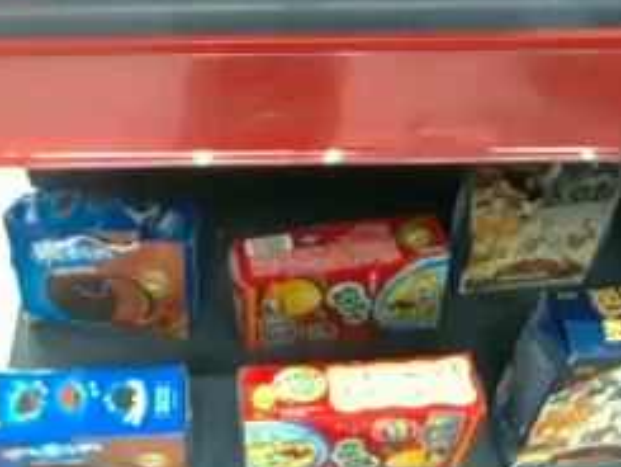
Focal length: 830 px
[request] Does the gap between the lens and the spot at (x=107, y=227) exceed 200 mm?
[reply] yes
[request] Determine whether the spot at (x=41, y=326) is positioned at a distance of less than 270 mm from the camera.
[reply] no
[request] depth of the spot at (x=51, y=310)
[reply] approx. 585 mm
